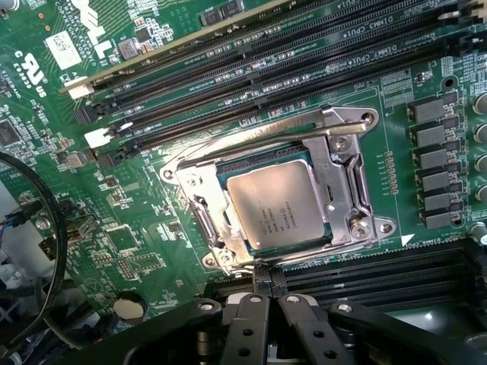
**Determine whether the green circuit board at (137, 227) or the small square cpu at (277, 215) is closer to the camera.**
The small square cpu

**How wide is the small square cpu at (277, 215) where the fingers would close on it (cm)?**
3.8 cm

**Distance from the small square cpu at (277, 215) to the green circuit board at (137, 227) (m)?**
0.080 m

